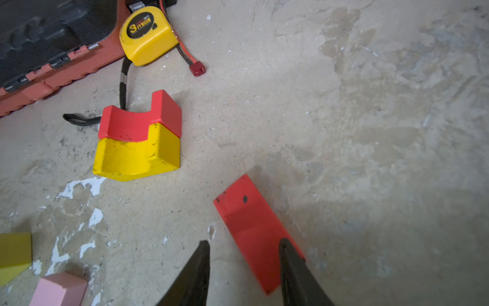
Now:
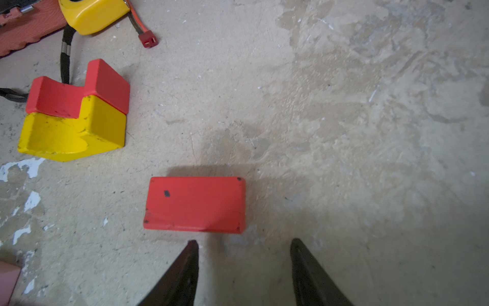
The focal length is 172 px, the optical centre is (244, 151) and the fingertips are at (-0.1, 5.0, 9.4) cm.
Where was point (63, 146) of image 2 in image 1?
[127, 167]
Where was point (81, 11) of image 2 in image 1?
[140, 46]
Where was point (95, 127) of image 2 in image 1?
[161, 152]
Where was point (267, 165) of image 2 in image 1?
[323, 188]
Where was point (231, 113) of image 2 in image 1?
[281, 137]
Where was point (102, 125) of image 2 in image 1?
[165, 149]
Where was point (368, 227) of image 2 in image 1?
[437, 255]
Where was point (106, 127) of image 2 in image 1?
[168, 151]
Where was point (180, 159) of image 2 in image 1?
[234, 180]
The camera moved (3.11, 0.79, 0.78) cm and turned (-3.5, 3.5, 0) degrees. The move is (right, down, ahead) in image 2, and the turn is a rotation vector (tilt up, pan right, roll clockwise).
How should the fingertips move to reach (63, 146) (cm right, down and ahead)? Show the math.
In image 1: (127, 167)
Lens distortion: small
Without the rotation = (127, 167) rotated by (3.5, -3.5, 0) degrees = (111, 157)
Shift in x = 111 - 63 = 48 px
Pixels from centre = 111 - 244 = -133 px
Depth = (focal length × move right - pixels from centre × move ahead) / shift = (172 × 3.11 - (-133) × 0.78) / 48 = (534.92 - (-103.74)) / 48 = 638.66 / 48 = 13.3 cm
Right of the camera = (x - centre x) × depth / focal length = (63 - 244) × 13.3 / 172 = -14.0 cm
Down from the camera = (y - centre y) × depth / focal length = (146 - 151) × 13.3 / 172 = -0.4 cm
Offset = (right, down, depth) - fingertips = (-14.0, -0.4, 13.3) - (-0.1, 5.0, 9.4) = (-13.9, -5.4, 3.9) cm
Is that point where the fingertips would close? no
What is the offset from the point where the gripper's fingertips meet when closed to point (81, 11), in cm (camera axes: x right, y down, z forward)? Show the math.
In image 1: (140, 46)
Lens distortion: small
Without the rotation = (140, 46) rotated by (3.5, -3.5, 0) degrees = (120, 26)
Shift in x = 120 - 81 = 39 px
Pixels from centre = 120 - 244 = -124 px
Depth = (focal length × move right - pixels from centre × move ahead) / shift = (172 × 3.11 - (-124) × 0.78) / 39 = (534.92 - (-96.72)) / 39 = 631.64 / 39 = 16.2 cm
Right of the camera ≈ -15.3 cm
Down from the camera ≈ -12.4 cm
Offset = (right, down, depth) - fingertips = (-15.3, -12.4, 16.2) - (-0.1, 5.0, 9.4) = (-15.2, -17.4, 6.8) cm
Is that point where the fingertips would close? no
